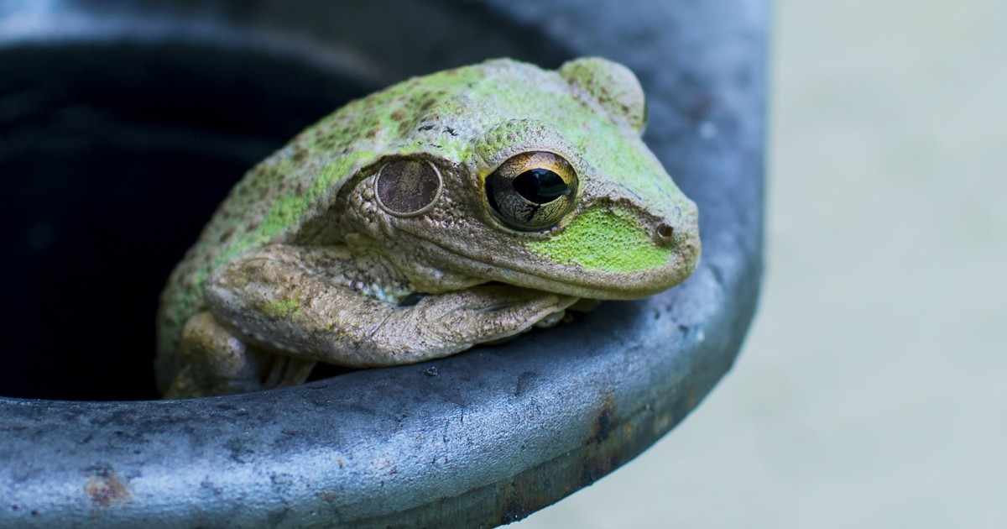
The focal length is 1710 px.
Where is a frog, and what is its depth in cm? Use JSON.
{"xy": [429, 230], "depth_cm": 16.8}
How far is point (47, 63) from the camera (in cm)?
23.6
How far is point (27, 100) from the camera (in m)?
0.235
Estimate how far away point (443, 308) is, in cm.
17.0
